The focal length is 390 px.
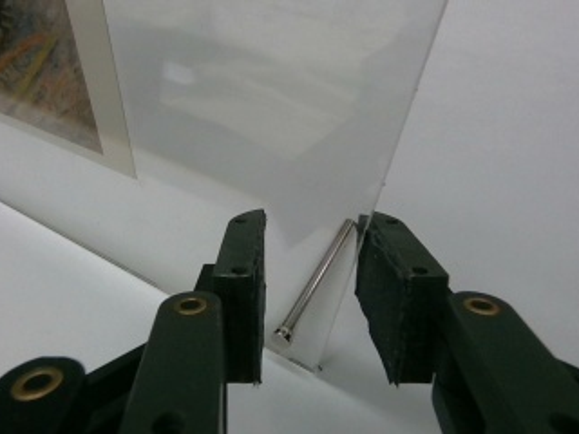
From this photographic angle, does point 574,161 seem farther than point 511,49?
No

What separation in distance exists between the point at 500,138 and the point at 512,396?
0.650ft

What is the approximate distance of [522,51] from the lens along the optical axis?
0.27m

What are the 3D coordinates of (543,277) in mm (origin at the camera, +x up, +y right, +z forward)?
(-25, 107, 167)

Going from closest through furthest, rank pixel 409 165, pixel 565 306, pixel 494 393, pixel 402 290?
pixel 494 393 < pixel 402 290 < pixel 565 306 < pixel 409 165

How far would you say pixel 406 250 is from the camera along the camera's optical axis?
0.09m

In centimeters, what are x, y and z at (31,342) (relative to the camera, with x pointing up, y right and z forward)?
(-4.8, -9.8, 14.6)

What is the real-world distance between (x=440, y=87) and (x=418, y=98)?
1.9 cm

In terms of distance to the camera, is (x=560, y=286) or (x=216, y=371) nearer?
(x=216, y=371)

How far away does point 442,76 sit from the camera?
0.25 m

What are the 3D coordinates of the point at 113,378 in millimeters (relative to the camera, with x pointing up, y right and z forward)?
(-27, -30, 65)

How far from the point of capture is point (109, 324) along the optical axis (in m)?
0.15

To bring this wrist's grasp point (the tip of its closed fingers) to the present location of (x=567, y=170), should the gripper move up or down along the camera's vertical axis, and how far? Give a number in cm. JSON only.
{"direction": "up", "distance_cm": 3.0}

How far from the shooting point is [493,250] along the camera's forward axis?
0.572 ft

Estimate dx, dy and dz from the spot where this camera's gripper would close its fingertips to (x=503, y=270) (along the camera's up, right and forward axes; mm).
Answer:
(-16, 85, 56)

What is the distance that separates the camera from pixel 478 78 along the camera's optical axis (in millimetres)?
251

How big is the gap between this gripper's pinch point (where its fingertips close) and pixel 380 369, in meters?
0.06

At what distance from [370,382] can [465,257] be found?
0.07 m

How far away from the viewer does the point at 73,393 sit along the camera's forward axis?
2.17 inches

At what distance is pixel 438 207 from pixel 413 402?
91 millimetres

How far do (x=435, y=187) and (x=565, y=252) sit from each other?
0.202ft

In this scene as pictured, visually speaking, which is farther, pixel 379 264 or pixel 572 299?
pixel 572 299

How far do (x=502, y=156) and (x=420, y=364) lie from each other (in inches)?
6.52

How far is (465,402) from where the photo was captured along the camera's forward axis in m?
0.07

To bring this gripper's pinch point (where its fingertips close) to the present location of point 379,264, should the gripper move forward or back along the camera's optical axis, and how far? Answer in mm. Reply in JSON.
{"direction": "back", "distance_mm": 20}

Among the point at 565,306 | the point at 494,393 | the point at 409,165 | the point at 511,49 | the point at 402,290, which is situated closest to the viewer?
the point at 494,393

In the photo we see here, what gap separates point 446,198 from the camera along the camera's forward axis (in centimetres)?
19.2
